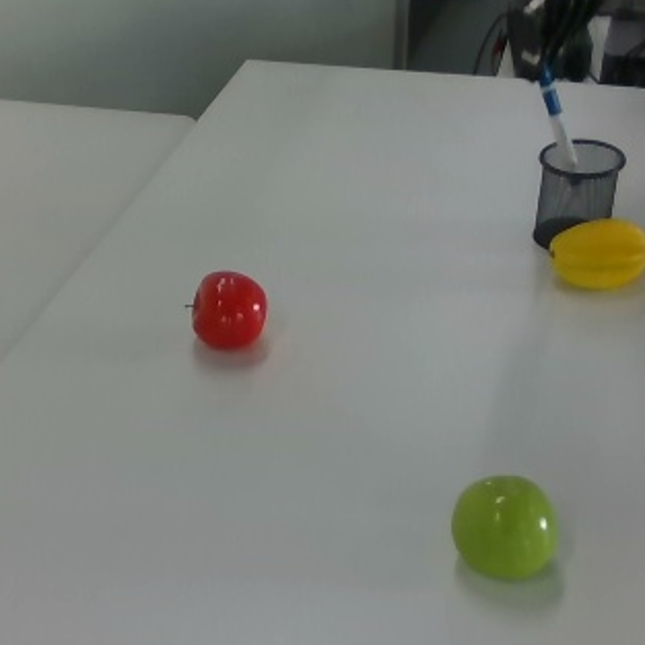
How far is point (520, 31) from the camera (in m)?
1.301
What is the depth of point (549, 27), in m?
1.313
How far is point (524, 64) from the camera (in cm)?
135.0
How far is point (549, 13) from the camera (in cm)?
128.9
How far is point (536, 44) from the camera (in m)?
1.307
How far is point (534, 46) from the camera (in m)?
1.307
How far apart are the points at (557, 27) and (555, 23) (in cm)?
0.5
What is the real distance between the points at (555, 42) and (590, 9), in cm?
4.8
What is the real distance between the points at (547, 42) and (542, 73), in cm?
5.9
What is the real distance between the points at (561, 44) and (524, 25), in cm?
7.9
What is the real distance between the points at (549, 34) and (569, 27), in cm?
3.1
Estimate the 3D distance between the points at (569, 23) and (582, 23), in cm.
2.8
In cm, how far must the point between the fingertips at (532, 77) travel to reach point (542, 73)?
1.2
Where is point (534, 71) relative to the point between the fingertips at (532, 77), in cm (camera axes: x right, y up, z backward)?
-0.4, 0.1, 2.3
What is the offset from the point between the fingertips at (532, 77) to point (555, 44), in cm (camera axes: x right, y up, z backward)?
1.7, 2.9, 2.7
